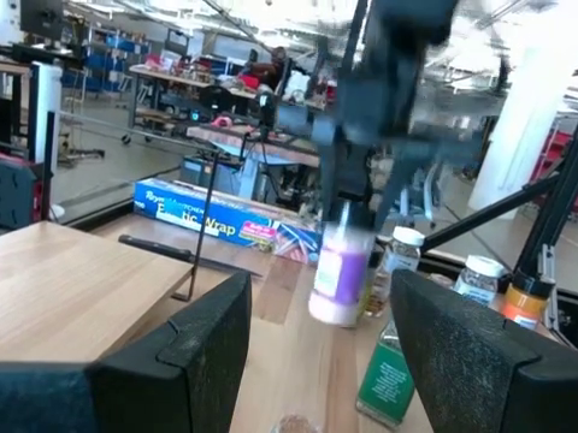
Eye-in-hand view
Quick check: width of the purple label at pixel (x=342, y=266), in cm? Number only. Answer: 4.5
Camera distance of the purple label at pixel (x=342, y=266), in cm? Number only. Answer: 34.3
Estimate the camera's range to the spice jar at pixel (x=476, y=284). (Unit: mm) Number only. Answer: 502
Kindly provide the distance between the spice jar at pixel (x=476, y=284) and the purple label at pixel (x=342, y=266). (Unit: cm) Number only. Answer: 25.8
